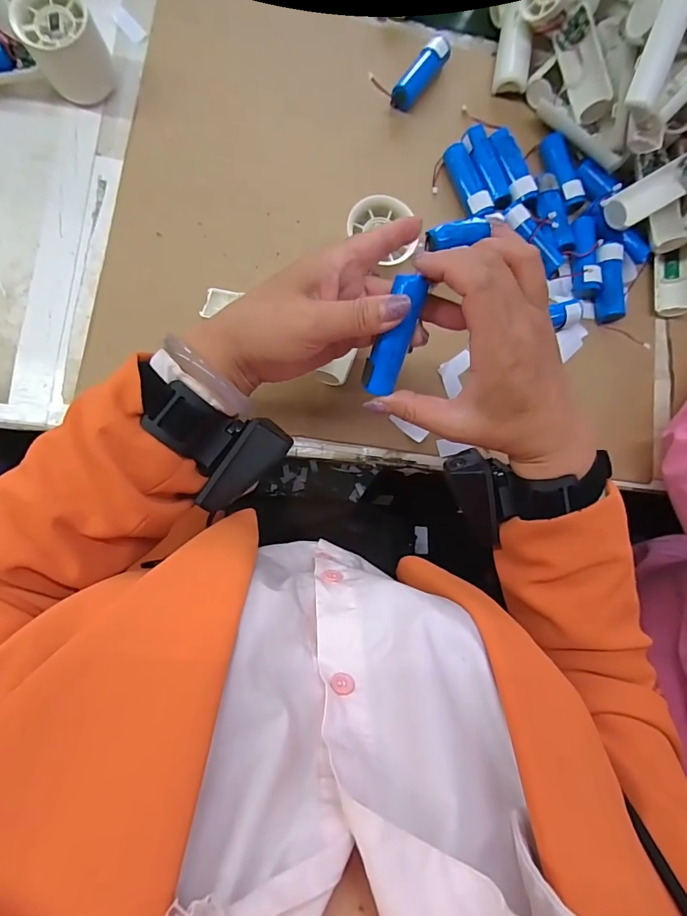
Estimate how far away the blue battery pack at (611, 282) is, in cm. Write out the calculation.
Edge pixels: (610, 241), (610, 324)
Real size: about 7.8 cm
Apparent size = 324 - 241 = 83 px
Focal length: about 440 px
Distance = focal length * real size / apparent size = 440 * 7.8 / 83 = 41.3 cm
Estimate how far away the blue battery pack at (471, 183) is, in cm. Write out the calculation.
Edge pixels: (448, 147), (484, 216)
Real size: about 7.2 cm
Apparent size = sqrt((484 - 448)^2 + (216 - 147)^2) = 78 px
Distance = focal length * real size / apparent size = 440 * 7.2 / 78 = 40.6 cm
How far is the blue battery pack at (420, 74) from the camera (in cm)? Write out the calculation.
Edge pixels: (447, 39), (394, 109)
Real size: about 8.2 cm
Apparent size = sqrt((447 - 394)^2 + (109 - 39)^2) = 88 px
Distance = focal length * real size / apparent size = 440 * 8.2 / 88 = 41.0 cm
